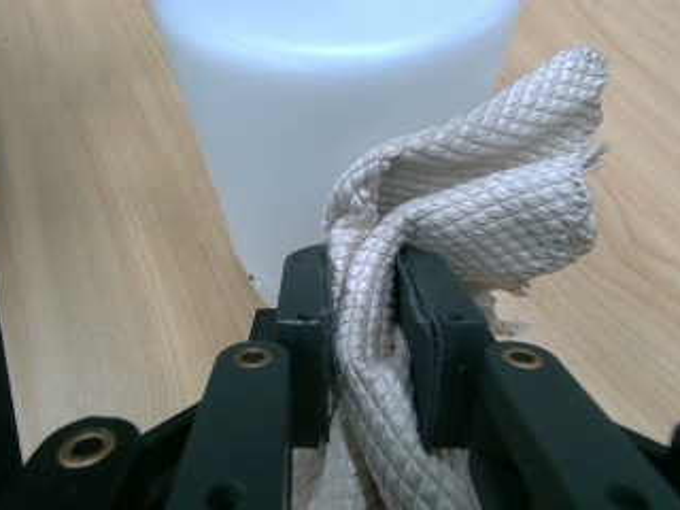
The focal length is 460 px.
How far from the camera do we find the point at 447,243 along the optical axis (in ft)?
0.306

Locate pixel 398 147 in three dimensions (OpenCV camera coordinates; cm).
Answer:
(1.0, -1.9, 8.2)

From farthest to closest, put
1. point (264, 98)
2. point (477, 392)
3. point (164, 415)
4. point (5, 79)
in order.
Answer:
point (5, 79) → point (164, 415) → point (264, 98) → point (477, 392)

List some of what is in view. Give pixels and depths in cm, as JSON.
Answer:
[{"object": "bunched cream quilted cloth", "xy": [479, 200], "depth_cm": 8.7}]

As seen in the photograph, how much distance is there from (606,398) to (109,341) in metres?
0.188

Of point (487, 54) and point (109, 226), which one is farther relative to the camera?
point (109, 226)

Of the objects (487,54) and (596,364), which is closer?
(487,54)

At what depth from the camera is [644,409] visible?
16.5 centimetres

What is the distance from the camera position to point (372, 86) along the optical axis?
0.088 m

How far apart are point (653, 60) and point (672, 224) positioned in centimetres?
11.2

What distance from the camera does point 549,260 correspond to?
9.1 cm

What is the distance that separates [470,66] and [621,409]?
5.55 inches

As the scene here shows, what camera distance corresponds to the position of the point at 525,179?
3.36 inches

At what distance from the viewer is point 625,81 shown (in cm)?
25.1

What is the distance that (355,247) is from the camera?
9.2 centimetres

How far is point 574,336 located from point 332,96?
14.2 centimetres

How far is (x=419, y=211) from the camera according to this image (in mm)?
90

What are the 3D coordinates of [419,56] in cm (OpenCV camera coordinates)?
(1.5, -3.7, 8.7)
